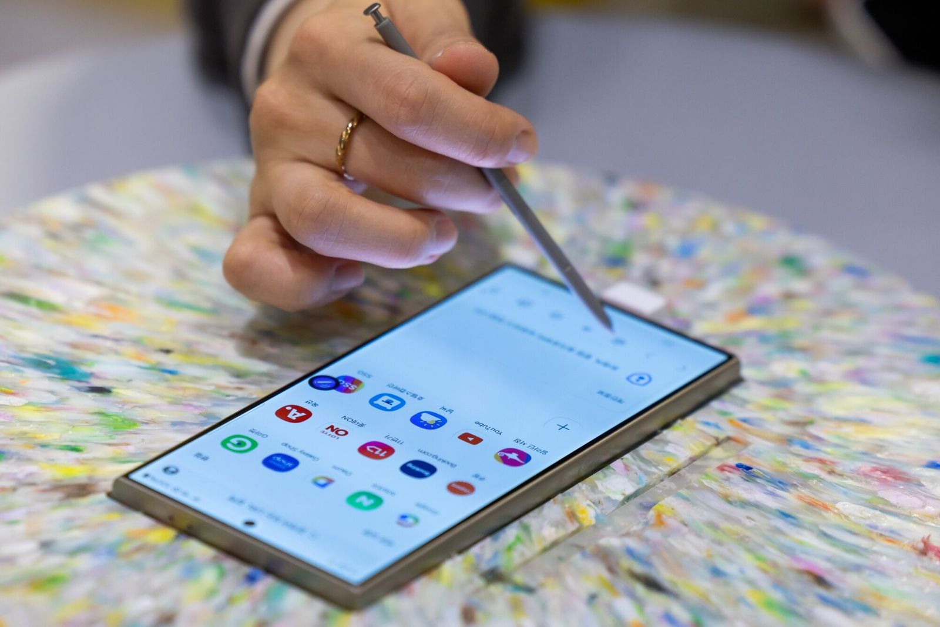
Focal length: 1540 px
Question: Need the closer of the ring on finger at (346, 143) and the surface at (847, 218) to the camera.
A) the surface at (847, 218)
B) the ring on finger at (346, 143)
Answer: B) the ring on finger at (346, 143)

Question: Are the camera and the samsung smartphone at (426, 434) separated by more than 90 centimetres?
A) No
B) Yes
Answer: A) No

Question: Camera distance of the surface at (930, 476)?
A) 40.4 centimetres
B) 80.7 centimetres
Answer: A) 40.4 centimetres

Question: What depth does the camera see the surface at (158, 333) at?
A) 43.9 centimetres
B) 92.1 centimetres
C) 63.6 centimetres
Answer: A) 43.9 centimetres

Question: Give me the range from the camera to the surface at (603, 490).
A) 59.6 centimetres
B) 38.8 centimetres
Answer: B) 38.8 centimetres

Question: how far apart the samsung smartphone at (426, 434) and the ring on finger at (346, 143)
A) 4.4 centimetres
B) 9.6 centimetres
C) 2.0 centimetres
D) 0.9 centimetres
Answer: B) 9.6 centimetres

